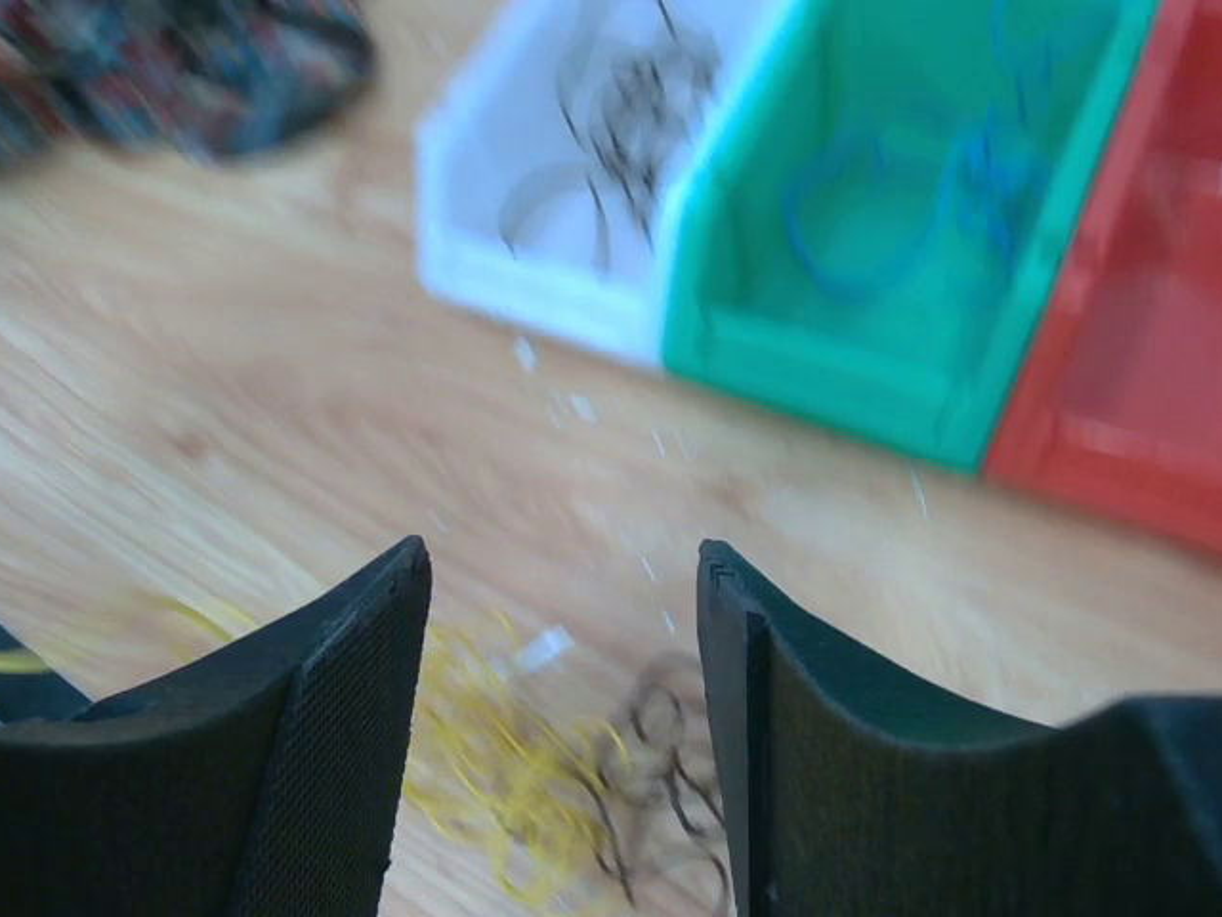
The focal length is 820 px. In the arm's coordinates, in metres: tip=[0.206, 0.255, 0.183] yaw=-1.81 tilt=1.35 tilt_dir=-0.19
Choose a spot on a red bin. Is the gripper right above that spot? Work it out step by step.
Red bin: at (1209, 415)
Spot straight below the gripper: (695, 721)
Error right in the image ~ 0.195 m
Error up in the image ~ 0.098 m
Image right, in the arm's axes = (cos(yaw), sin(yaw)) = (cos(-1.81), sin(-1.81)) = (-0.237, -0.972)
Image up, in the arm's axes = (-sin(yaw), cos(yaw)) = (0.972, -0.237)
Move = error right * image right + error up * image up = 0.195 * (-0.237, -0.972) + 0.098 * (0.972, -0.237) = (0.049, -0.213) m
Target = tip + move = (0.206, 0.255) + (0.049, -0.213) = (0.255, 0.042) m
Length of the move = sqrt(0.049**2 + (-0.213)**2) = 0.219 m
Lined up (within 0.02 m)? 0.219 >= 0.02, so no
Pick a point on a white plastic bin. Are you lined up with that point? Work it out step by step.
White plastic bin: at (512, 218)
Spot straight below the gripper: (695, 721)
Error right in the image ~ -0.072 m
Error up in the image ~ 0.232 m
Image right, in the arm's axes = (cos(yaw), sin(yaw)) = (cos(-1.81), sin(-1.81)) = (-0.237, -0.972)
Image up, in the arm's axes = (-sin(yaw), cos(yaw)) = (0.972, -0.237)
Move = error right * image right + error up * image up = -0.072 * (-0.237, -0.972) + 0.232 * (0.972, -0.237) = (0.243, 0.015) m
Target = tip + move = (0.206, 0.255) + (0.243, 0.015) = (0.449, 0.270) m
Length of the move = sqrt(0.243**2 + 0.015**2) = 0.243 m
Lined up (within 0.02 m)? 0.243 >= 0.02, so no
